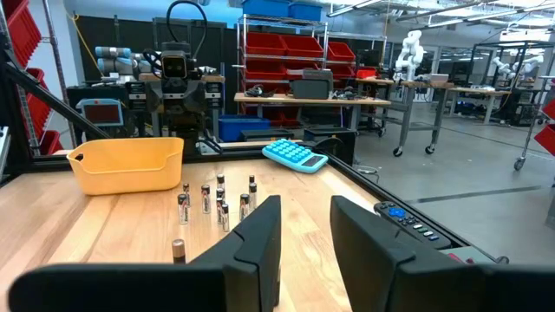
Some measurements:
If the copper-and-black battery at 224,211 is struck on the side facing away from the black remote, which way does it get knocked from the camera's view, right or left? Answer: right
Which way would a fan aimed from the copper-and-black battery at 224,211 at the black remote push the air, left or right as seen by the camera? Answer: right
